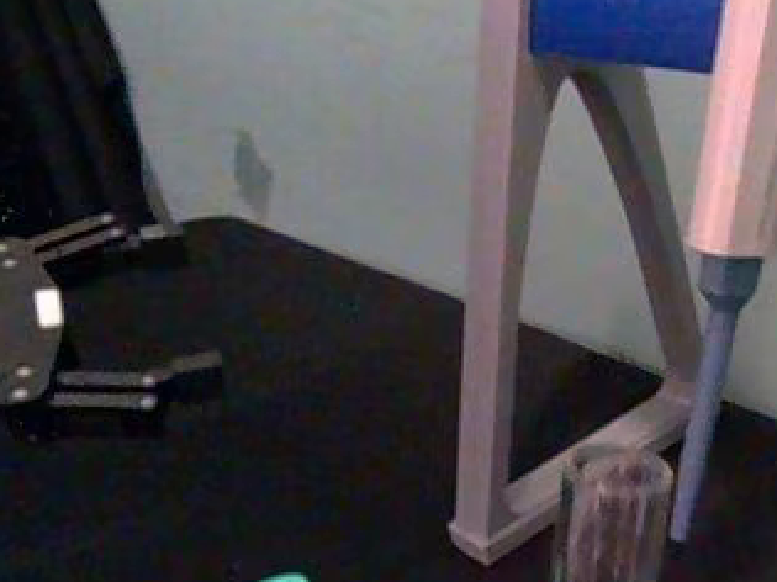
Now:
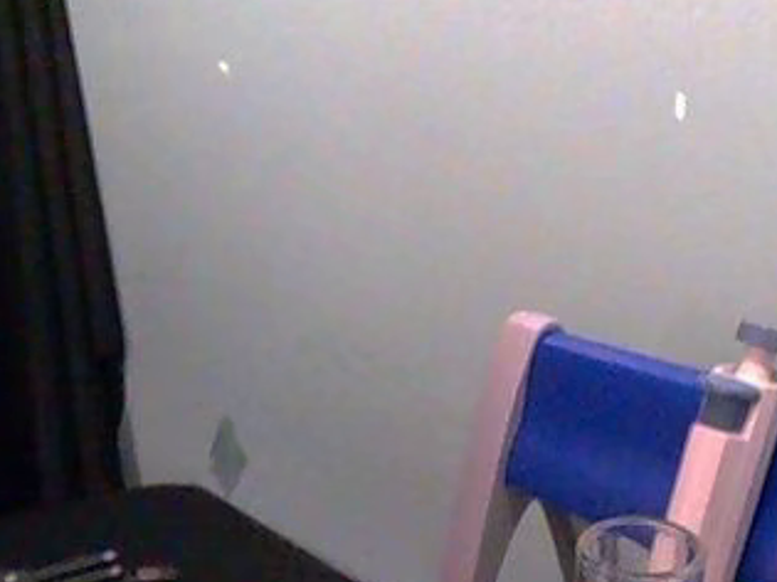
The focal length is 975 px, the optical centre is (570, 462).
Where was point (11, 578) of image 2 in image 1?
[2, 246]
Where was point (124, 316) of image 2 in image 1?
[117, 39]
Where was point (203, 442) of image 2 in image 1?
[225, 165]
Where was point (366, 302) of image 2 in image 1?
out of view
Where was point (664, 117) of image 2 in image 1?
out of view
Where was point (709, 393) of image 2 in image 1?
out of view
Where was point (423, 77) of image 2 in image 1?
out of view
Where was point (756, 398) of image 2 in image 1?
out of view
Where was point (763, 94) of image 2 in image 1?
out of view
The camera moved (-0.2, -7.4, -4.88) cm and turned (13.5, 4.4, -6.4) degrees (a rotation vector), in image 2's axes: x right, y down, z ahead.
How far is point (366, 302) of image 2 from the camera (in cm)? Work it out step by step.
In image 1: out of view, so can't triangulate
Estimated depth ≈ 67.2 cm
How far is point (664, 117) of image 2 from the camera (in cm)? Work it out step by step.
In image 1: out of view, so can't triangulate
Estimated depth ≈ 46.6 cm
